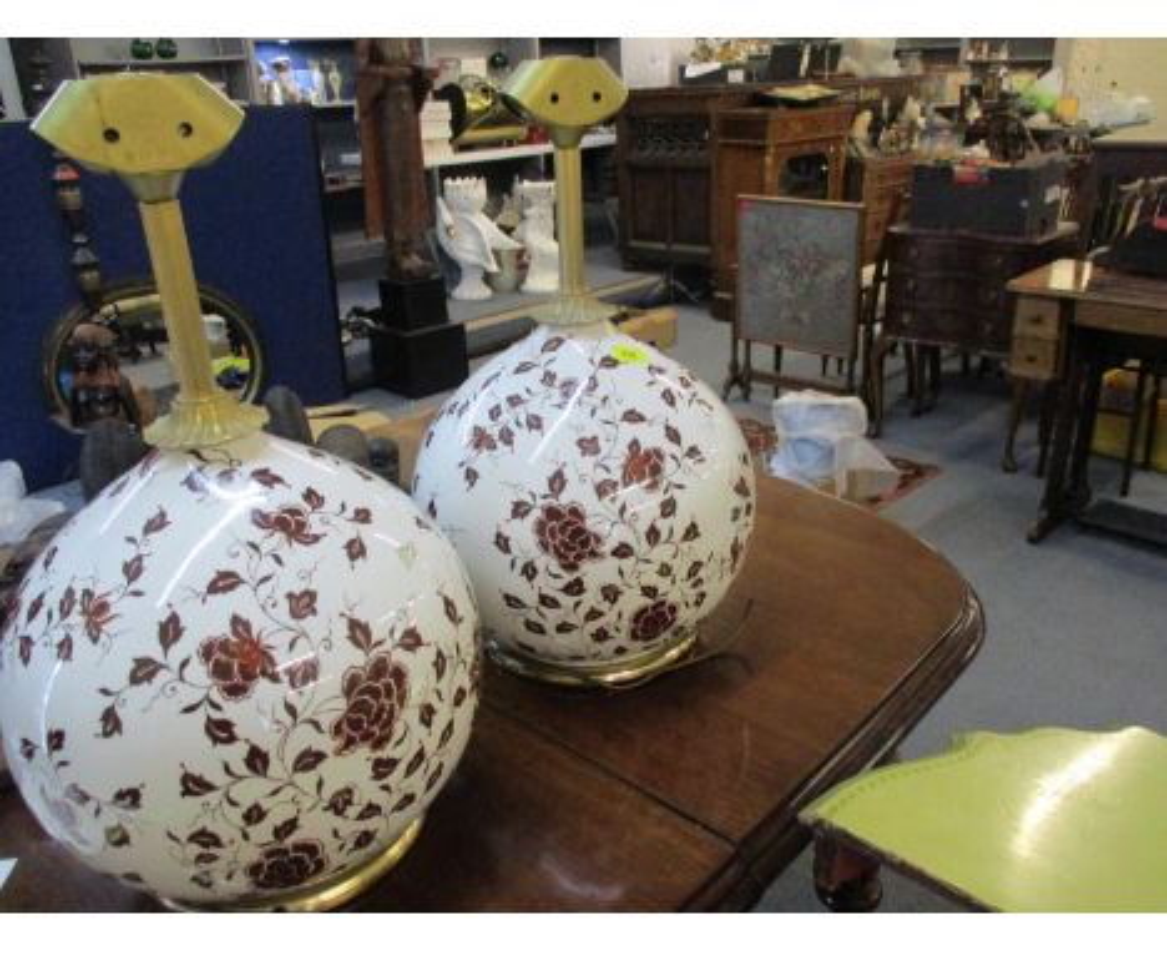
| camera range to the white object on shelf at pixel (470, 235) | 14.9 ft |
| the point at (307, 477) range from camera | 5.6 ft |
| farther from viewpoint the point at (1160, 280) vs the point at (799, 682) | the point at (1160, 280) |
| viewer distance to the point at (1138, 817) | 6.2 ft |
